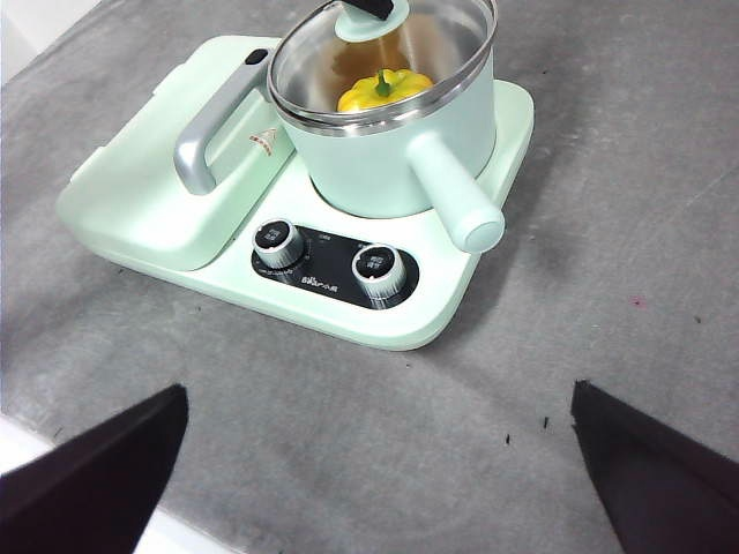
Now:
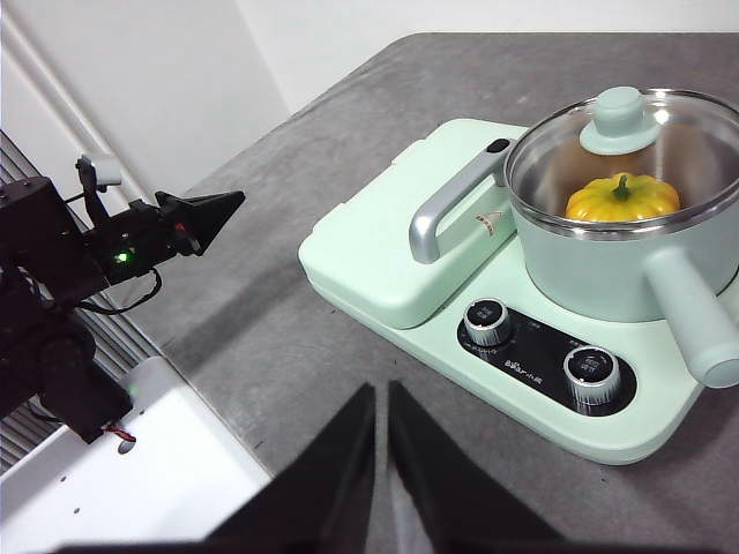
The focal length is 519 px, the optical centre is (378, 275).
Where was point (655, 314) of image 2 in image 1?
[424, 202]
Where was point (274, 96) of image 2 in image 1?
[19, 44]
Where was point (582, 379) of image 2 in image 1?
[371, 276]
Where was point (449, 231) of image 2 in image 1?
[223, 156]
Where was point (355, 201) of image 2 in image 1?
[116, 142]
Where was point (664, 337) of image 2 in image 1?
[436, 223]
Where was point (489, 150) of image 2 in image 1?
[248, 62]
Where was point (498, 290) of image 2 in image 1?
[284, 209]
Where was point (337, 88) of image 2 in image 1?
[86, 21]
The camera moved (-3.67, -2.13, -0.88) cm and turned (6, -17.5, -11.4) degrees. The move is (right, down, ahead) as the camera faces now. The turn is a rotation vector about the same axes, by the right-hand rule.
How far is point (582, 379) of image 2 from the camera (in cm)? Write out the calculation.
Match in image 1: (371, 276)
Lens distortion: small
Without the rotation = (371, 276) rotated by (-6, 17.5, 11.4) degrees = (528, 347)
Shift in x = 528 - 582 = -54 px
Pixels from centre = 528 - 378 = 150 px
Depth = (focal length × move right - pixels from centre × move ahead) / shift = (519 × (-3.67) - 150 × (-0.88)) / (-54) = (-1904.73 - (-132)) / (-54) = -1772.73 / (-54) = 32.8 cm
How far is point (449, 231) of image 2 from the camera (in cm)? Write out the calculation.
Match in image 1: (223, 156)
Lens distortion: small
Without the rotation = (223, 156) rotated by (-6, 17.5, 11.4) degrees = (406, 204)
Shift in x = 406 - 449 = -43 px
Pixels from centre = 406 - 378 = 28 px
Depth = (focal length × move right - pixels from centre × move ahead) / shift = (519 × (-3.67) - 28 × (-0.88)) / (-43) = (-1904.73 - (-24.64)) / (-43) = -1880.09 / (-43) = 43.7 cm
